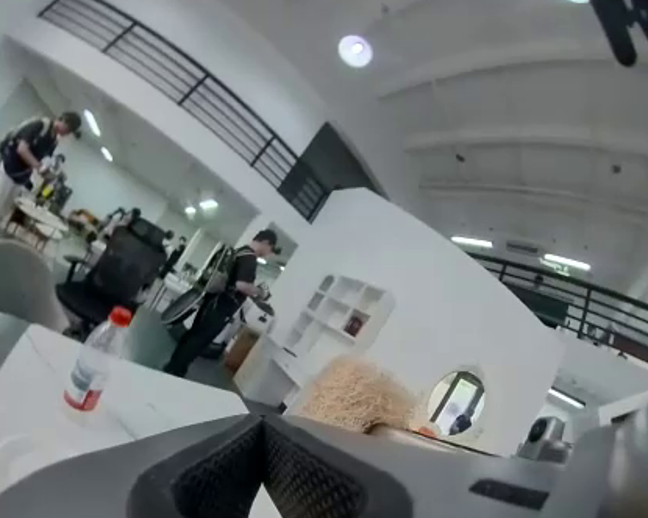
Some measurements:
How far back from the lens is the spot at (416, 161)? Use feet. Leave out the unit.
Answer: 19.8
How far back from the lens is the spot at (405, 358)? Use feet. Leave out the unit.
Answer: 7.2
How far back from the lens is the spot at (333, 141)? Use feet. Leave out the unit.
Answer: 15.9
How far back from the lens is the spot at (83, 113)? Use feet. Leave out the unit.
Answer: 8.6
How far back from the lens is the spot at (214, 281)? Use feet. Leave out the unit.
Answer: 5.5
